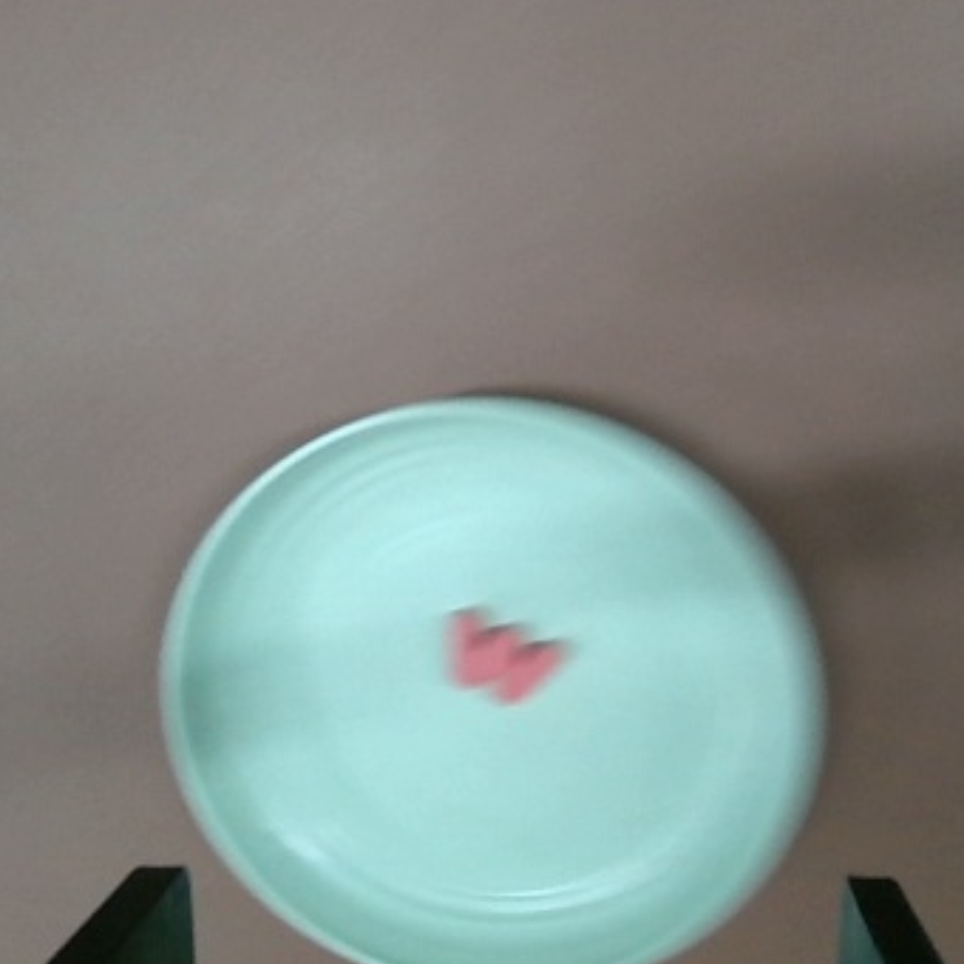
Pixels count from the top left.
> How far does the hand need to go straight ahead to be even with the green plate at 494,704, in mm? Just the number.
195
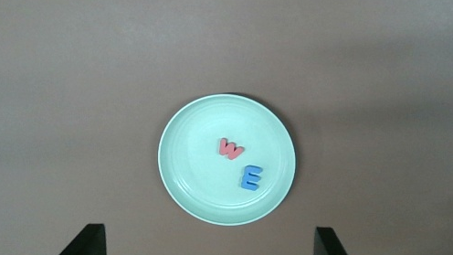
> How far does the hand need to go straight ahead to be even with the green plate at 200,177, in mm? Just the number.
375
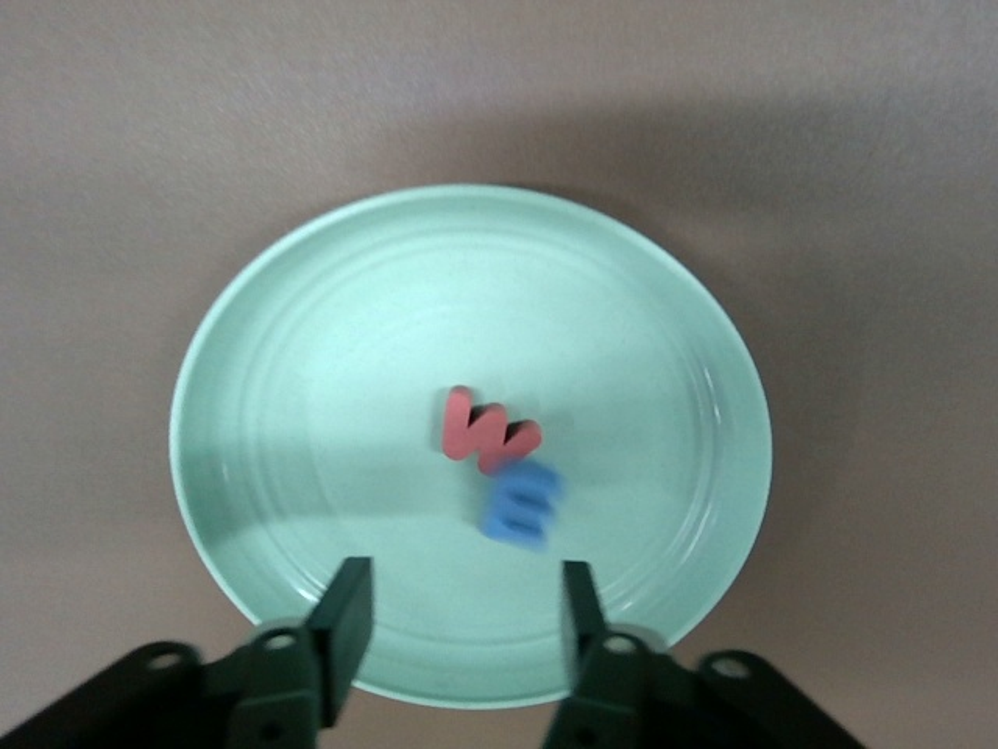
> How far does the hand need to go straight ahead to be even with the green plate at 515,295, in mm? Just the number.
41
